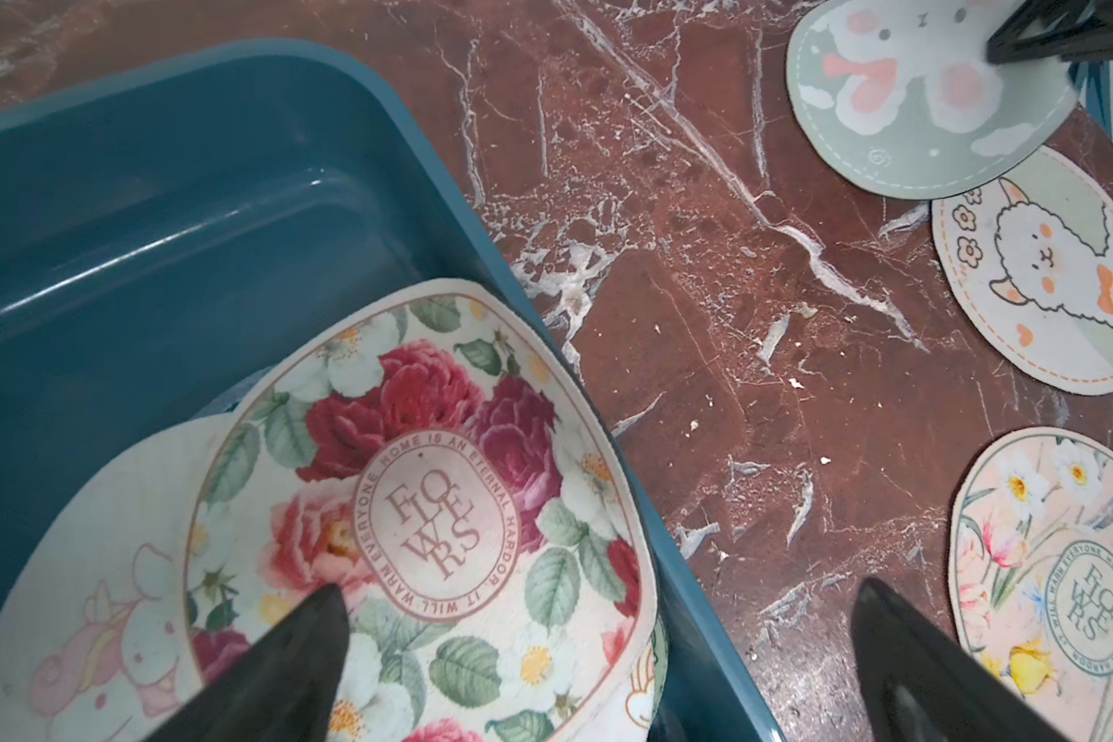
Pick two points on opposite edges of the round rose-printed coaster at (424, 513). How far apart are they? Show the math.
Physical span ≈ 17.3 cm
Opposite edges: (255, 387), (582, 727)
Apparent span = √((582 − 255)² + (727 − 387)²) = 472 px
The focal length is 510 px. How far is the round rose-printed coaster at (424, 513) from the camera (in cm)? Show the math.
Depth = focal length × physical span / apparent span = 510 × 17.3 / 472 = 18.7 cm
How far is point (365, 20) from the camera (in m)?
0.300
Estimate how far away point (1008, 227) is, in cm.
35.2
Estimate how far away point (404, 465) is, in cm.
19.9
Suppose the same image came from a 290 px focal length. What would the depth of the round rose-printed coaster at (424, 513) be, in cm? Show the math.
Depth = focal length × physical span / apparent span = 290 × 17.3 / 472 = 10.6 cm
